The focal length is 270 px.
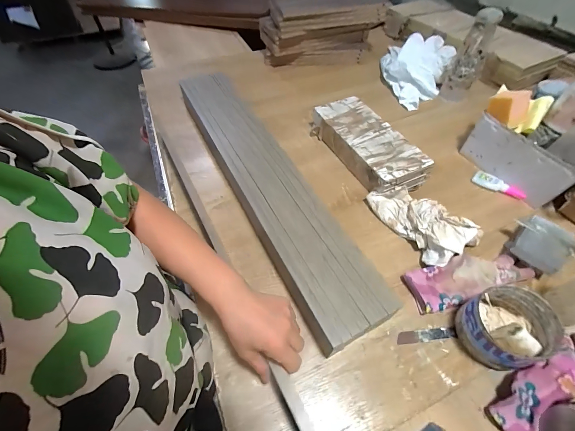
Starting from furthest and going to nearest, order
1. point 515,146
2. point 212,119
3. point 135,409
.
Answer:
1. point 212,119
2. point 515,146
3. point 135,409

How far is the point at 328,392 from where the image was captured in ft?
1.26

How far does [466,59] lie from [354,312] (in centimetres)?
76.5

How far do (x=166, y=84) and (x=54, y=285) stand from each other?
90.9cm

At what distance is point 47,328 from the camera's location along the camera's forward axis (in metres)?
0.17

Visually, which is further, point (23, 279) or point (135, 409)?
point (135, 409)

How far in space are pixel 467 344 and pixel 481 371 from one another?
0.04 metres

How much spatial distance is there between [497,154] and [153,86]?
3.340 feet

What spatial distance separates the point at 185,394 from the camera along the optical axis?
0.26 metres

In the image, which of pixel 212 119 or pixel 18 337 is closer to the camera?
pixel 18 337

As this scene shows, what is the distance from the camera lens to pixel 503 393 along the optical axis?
370 mm

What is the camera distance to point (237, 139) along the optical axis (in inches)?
25.39

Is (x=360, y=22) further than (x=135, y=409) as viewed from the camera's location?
Yes

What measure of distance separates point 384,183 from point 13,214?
1.785 ft

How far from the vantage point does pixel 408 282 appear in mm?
466

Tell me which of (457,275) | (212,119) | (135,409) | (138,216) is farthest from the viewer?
(212,119)

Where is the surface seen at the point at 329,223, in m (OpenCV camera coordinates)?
(0.075, 0.015, 0.485)

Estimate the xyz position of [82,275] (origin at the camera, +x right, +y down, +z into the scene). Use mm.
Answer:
(-147, 44, 197)

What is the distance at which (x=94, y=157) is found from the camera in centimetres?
29.0

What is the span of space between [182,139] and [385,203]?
1.770 feet

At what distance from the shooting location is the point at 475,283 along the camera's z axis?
45.8 centimetres

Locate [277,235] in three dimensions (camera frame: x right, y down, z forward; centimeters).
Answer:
(-1.7, 3.3, 46.5)

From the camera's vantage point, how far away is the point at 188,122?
76.7 centimetres
